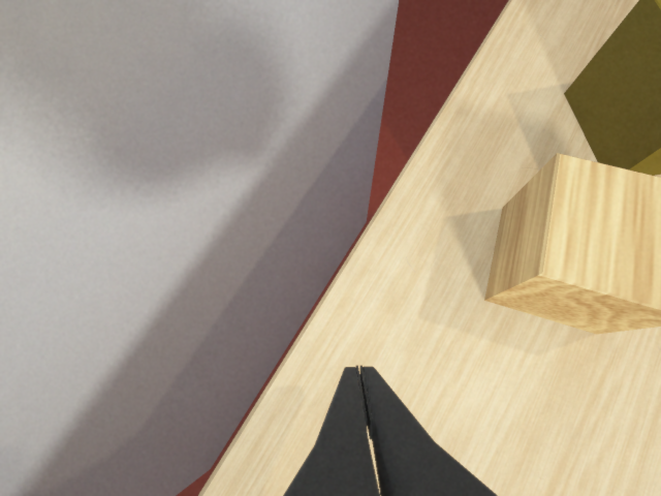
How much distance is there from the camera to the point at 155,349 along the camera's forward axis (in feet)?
1.165

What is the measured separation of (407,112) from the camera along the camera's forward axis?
128.2 cm

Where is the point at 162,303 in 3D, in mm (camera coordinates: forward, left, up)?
(323, 156, -51)

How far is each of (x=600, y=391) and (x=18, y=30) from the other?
285 millimetres

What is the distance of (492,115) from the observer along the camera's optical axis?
204 mm

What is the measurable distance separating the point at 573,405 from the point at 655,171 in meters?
0.129

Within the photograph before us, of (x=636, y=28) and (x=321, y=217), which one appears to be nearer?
(x=636, y=28)

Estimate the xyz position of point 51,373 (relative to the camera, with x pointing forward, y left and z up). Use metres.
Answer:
(0.244, 0.196, -0.088)

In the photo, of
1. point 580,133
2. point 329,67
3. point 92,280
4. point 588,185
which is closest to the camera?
point 588,185

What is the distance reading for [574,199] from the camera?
0.129m

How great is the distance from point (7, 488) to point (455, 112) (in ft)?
1.370

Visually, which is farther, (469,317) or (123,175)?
(123,175)

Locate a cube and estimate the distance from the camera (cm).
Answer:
[581, 247], 12.4 cm

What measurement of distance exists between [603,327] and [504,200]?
74mm

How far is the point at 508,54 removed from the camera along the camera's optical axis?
0.716ft

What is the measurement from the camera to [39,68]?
0.148 meters

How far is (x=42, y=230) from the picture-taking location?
186mm

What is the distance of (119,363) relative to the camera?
1.019 feet
